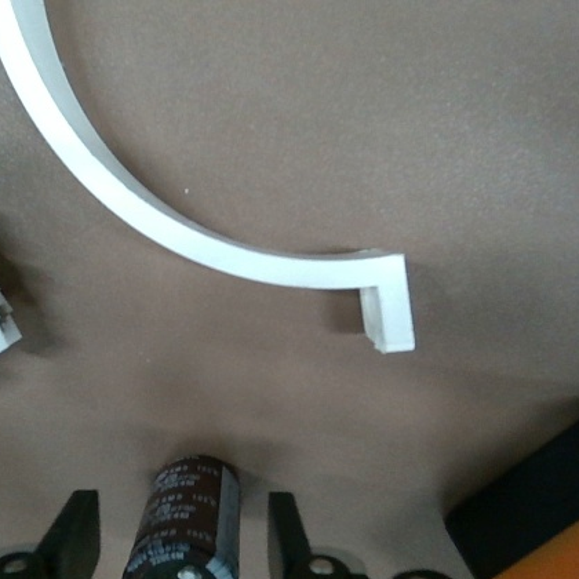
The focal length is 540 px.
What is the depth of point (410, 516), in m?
0.175
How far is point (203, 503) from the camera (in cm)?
14.9
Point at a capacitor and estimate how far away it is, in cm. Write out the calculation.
Pixel: (184, 541)
Edge pixels: (134, 545), (239, 546)
Size in pixels = √((239 − 134)² + (546 − 545)²) = 105 px
True size ≈ 2.8 cm
Distance = focal length × true size / size in pixels = 540 × 2.8 / 105 = 14.4 cm
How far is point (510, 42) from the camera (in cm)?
13.5
